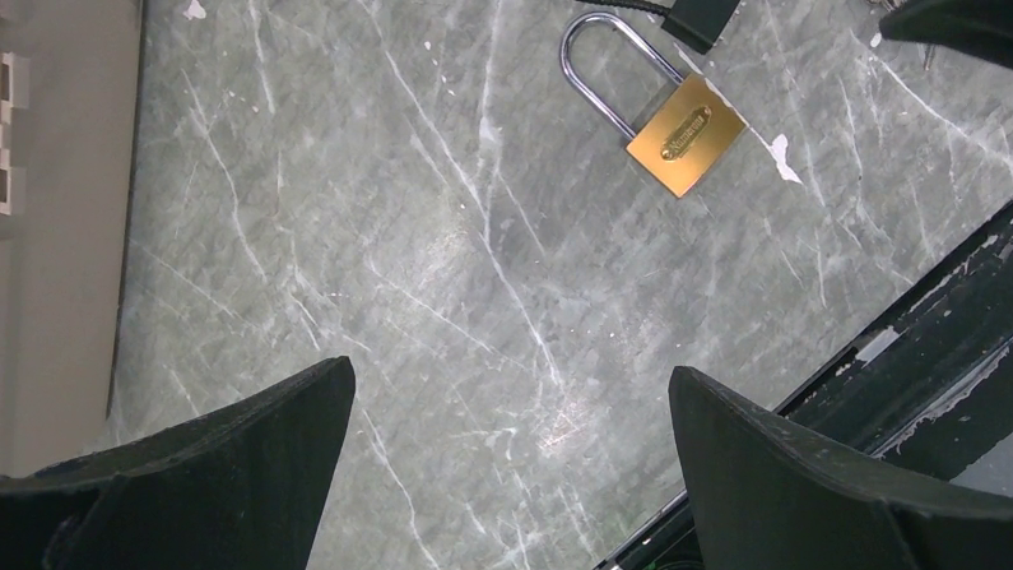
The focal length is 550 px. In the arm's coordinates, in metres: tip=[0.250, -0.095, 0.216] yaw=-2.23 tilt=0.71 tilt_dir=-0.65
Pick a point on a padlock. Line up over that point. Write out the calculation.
Padlock: at (684, 134)
Spot straight below the gripper: (527, 279)
Error right in the image ≈ 0.091 m
Error up in the image ≈ 0.088 m
Image right, in the arm's axes = (cos(yaw), sin(yaw)) = (cos(-2.23), sin(-2.23)) = (-0.612, -0.790)
Image up, in the arm's axes = (-sin(yaw), cos(yaw)) = (0.790, -0.612)
Move = error right · image right + error up · image up = 0.091 · (-0.612, -0.790) + 0.088 · (0.790, -0.612) = (0.014, -0.126) m
New position = tip + move = (0.250, -0.095) + (0.014, -0.126) = (0.264, -0.221) m
Distance to move = √(0.014² + (-0.126)²) = 0.127 m
Lined up to begin with (within 0.02 m)? 0.127 ≥ 0.02, so no
